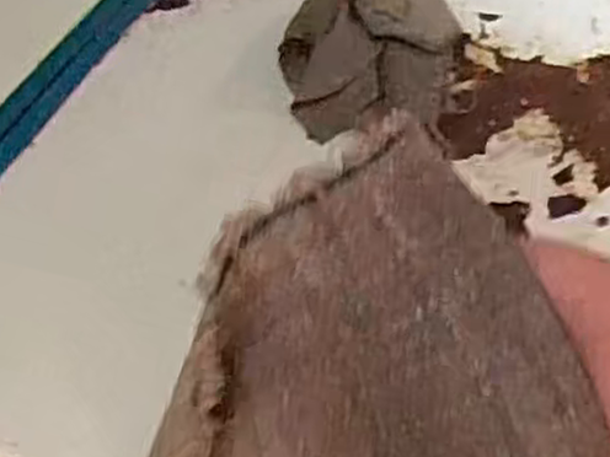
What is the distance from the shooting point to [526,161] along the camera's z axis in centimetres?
59.8

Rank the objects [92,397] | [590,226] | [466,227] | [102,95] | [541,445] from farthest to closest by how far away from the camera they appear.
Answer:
[102,95], [590,226], [92,397], [466,227], [541,445]

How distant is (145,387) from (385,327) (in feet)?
0.632

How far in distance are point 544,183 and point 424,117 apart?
8.7cm

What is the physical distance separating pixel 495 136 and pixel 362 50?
0.103m

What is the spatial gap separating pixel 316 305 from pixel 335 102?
0.257 meters

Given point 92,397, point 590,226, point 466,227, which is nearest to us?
point 466,227

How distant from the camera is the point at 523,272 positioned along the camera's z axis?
0.368m

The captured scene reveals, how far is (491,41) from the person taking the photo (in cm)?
66.8

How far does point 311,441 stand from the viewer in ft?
1.131

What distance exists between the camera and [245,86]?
64.0 centimetres

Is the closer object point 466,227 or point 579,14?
point 466,227

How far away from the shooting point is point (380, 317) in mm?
370

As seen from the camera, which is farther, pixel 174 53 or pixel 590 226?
pixel 174 53

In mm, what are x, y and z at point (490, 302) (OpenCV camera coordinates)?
(71, 28, 360)

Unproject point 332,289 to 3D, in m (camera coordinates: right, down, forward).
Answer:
(0.011, 0.025, 0.383)

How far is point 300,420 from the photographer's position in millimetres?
354

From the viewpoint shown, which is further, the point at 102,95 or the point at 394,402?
the point at 102,95

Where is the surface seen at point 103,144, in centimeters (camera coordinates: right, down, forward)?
(-12.9, -5.4, 61.6)

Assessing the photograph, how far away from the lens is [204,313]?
374 millimetres

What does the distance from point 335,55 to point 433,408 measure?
0.326m

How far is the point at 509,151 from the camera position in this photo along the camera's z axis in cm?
60.3

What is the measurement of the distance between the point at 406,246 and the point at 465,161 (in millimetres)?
232
